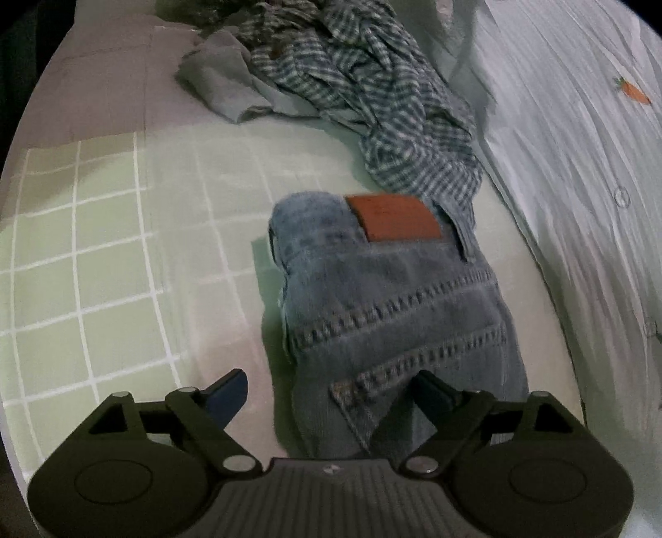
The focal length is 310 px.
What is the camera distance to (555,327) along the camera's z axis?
0.380 meters

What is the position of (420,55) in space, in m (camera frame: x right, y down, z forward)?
(0.098, -0.272, 0.266)

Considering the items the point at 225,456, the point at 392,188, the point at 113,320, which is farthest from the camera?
the point at 392,188

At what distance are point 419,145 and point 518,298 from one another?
0.750ft

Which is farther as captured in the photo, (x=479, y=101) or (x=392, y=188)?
(x=479, y=101)

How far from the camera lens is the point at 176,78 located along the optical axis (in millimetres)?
212

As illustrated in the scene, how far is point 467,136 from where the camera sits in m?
0.286

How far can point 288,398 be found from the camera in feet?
0.539

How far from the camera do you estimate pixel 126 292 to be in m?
0.140

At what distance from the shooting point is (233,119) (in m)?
0.220

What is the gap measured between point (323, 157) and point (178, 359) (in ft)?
0.665

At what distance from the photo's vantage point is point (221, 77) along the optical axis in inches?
8.22

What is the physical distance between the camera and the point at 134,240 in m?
0.151

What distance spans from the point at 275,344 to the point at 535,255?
0.433 m

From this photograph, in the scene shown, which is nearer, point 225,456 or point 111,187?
point 225,456

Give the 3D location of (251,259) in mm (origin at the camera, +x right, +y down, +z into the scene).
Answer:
(-51, -21, 185)

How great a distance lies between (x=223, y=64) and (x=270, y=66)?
0.142 feet

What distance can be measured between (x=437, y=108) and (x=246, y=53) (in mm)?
191

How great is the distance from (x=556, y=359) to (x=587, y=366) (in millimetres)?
84

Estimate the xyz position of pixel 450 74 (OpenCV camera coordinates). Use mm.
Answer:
(191, -362, 390)

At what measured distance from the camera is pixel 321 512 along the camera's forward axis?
0.150ft

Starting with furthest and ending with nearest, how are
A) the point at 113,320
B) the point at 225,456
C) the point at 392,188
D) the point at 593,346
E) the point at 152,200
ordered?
the point at 593,346
the point at 392,188
the point at 152,200
the point at 113,320
the point at 225,456

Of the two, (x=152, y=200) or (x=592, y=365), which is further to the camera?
(x=592, y=365)
